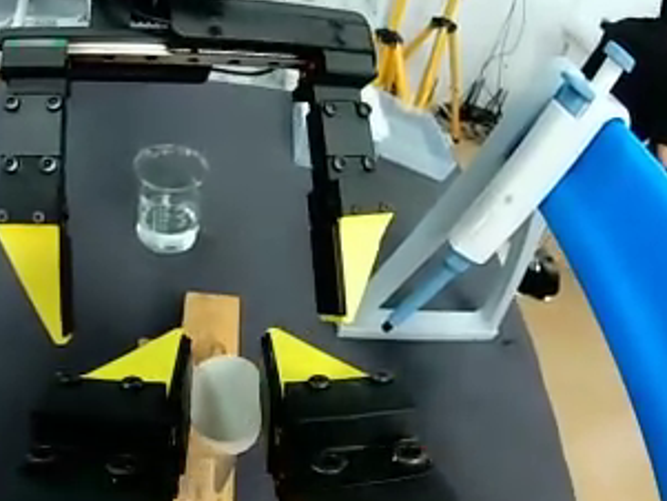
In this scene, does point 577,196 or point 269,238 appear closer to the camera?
point 577,196

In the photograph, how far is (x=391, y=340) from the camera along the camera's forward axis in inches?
16.60

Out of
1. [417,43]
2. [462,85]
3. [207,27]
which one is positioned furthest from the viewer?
[462,85]

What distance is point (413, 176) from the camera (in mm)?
611

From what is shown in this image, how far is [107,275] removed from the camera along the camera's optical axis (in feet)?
1.238

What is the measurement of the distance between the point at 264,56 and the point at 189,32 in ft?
0.101

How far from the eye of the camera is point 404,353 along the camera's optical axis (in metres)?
0.414

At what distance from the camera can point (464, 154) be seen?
2.323 m

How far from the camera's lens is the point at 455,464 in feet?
1.146

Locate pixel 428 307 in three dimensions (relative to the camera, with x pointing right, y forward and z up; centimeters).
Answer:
(9.7, 46.4, -5.8)

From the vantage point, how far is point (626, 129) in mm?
211

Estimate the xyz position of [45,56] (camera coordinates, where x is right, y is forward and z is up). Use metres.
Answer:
(-0.089, 0.116, 0.059)

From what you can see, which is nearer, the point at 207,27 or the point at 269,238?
the point at 207,27

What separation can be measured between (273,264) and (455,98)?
75.10 inches

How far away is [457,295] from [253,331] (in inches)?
8.61

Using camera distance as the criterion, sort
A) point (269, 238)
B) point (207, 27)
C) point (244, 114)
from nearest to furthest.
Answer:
point (207, 27) → point (269, 238) → point (244, 114)

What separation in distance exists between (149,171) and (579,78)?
1.106ft

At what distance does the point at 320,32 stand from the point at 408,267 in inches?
9.15

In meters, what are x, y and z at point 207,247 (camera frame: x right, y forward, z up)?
(-0.120, 0.437, 0.002)

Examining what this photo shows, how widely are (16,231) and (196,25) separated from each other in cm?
8.5

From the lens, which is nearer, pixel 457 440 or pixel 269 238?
pixel 457 440

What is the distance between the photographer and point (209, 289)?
405 mm

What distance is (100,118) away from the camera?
0.522 metres
